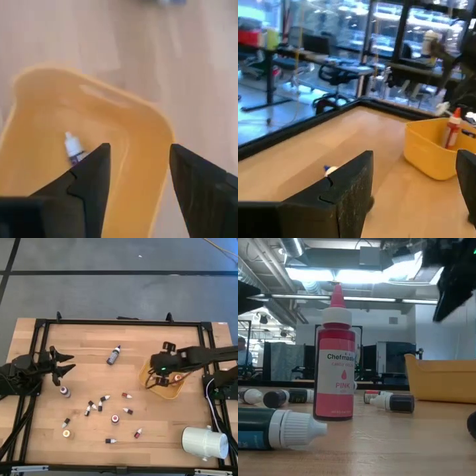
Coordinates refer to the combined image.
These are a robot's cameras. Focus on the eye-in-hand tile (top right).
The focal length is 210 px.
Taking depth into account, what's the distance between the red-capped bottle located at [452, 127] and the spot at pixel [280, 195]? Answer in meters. About 0.403 m.
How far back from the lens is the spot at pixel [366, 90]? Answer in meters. About 2.289 m.
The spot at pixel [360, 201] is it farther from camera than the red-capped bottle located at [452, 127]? No.
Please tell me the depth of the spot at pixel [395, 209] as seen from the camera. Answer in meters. About 0.321 m.
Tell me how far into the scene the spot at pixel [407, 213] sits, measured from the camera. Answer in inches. About 12.5 in.
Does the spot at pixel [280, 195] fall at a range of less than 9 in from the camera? No.
